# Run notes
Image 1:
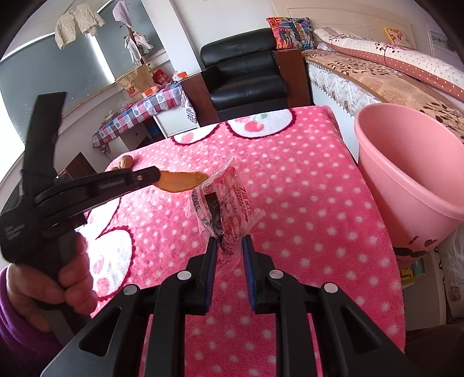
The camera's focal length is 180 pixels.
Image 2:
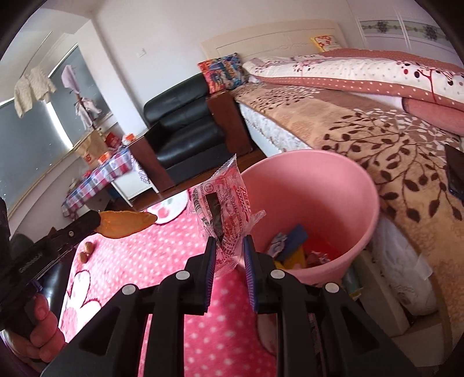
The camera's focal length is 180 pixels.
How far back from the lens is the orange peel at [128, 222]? ~163 mm
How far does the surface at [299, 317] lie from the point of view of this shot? ~51 mm
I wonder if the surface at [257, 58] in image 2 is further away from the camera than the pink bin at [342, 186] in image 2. yes
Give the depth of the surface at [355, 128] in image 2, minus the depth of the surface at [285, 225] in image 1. 143 mm
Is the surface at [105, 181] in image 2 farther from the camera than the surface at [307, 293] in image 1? yes
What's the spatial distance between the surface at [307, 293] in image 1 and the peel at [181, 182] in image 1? ~171 mm
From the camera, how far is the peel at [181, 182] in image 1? ~199 mm
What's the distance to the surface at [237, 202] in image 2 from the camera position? ~140 mm
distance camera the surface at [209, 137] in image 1 ~307 mm
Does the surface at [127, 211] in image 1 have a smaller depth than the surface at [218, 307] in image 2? no
